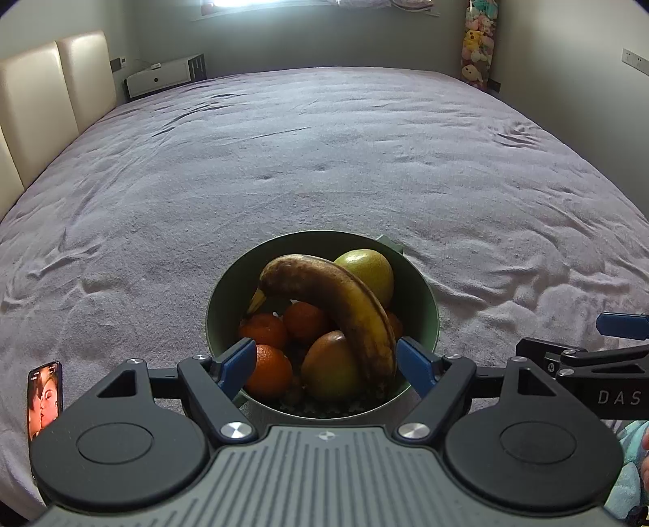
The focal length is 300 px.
The estimated depth of the green bowl @ (227, 284) from the camera is 27.1 cm.
The photo places the spot at (292, 341) at a depth of 28.5 cm.
The distance from the camera to the spot at (387, 373) is 21.1 cm.
